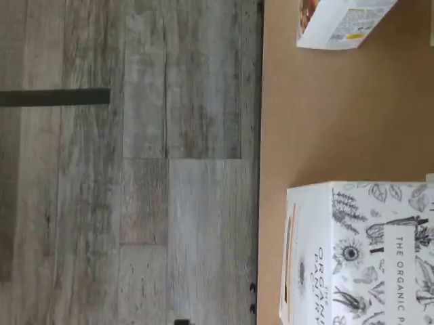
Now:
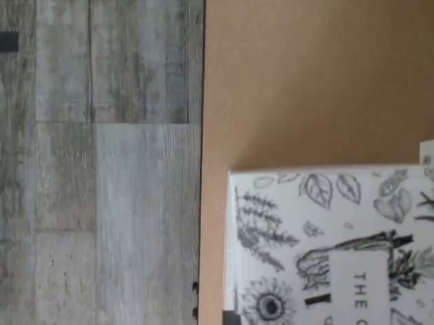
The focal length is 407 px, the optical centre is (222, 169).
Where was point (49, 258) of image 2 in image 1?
[130, 267]
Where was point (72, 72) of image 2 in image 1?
[151, 120]
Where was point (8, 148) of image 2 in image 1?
[100, 178]
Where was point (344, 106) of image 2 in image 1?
[368, 147]
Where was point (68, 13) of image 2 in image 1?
[149, 74]
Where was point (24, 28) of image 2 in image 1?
[114, 86]
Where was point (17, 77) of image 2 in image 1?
[108, 123]
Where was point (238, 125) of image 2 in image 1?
[287, 161]
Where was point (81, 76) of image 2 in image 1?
[158, 123]
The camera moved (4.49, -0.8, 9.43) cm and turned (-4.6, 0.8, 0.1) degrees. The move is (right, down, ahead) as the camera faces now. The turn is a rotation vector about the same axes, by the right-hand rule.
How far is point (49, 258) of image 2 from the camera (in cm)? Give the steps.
Same point in image 1: (130, 267)
Lens distortion: small
Corrected for the turn = (130, 267) rotated by (4.6, -0.8, -0.1) degrees = (126, 233)
Disparity in x = 126 - 49 = 77 px
Pixels from centre = 126 - 222 = -96 px
Depth = (focal length * move right - pixels from centre * move ahead) / disparity = (407 * 4.49 - (-96) * 9.43) / 77 = (1827.43 - (-905.28)) / 77 = 2732.71 / 77 = 35.5 cm
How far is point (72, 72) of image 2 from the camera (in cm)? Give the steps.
Same point in image 1: (151, 120)
Lens distortion: small
Corrected for the turn = (151, 120) rotated by (4.6, -0.8, -0.1) degrees = (144, 86)
Disparity in x = 144 - 72 = 72 px
Pixels from centre = 144 - 222 = -78 px
Depth = (focal length * move right - pixels from centre * move ahead) / disparity = (407 * 4.49 - (-78) * 9.43) / 72 = (1827.43 - (-735.54)) / 72 = 2562.97 / 72 = 35.6 cm
